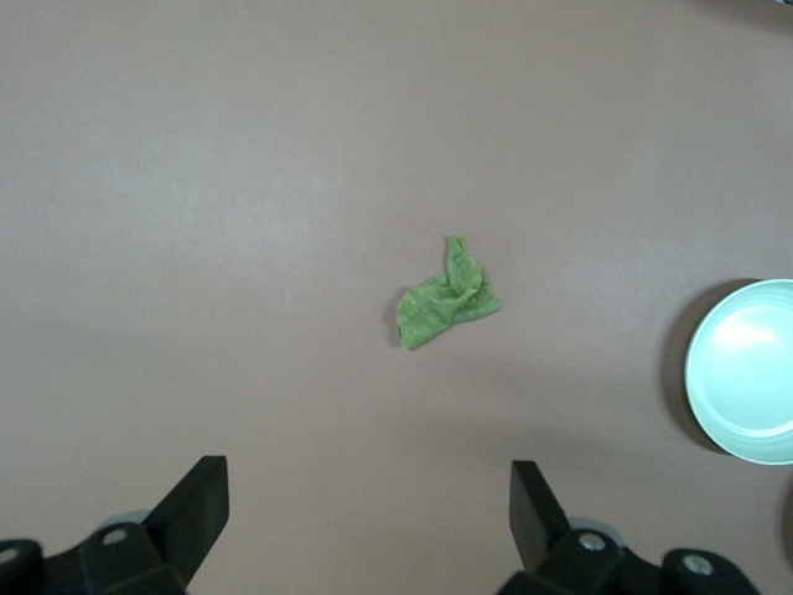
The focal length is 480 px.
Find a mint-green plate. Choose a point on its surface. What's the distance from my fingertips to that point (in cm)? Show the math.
Where the fingertips would meet: at (370, 484), depth ≈ 16.4 cm
Mint-green plate: at (739, 362), depth ≈ 52.4 cm
Ahead = object depth - fingertip depth = 52.4 - 16.4 = 36.0 cm
Right of the fingertips ≈ 38.3 cm
Down from the fingertips ≈ 0.4 cm
Total distance = √(ahead² + right² + down²) = √(36.0² + 38.3² + 0.4²) = 52.6 cm
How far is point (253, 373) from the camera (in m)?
0.517
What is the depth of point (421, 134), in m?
0.511
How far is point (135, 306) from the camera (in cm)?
51.1
